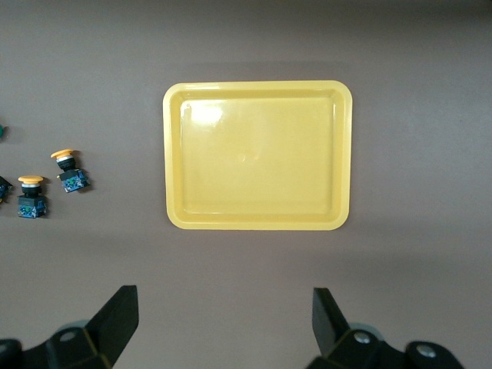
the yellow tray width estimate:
337 mm
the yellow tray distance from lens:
559 mm
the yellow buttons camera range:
567 mm
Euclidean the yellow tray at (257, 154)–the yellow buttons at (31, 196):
443 mm
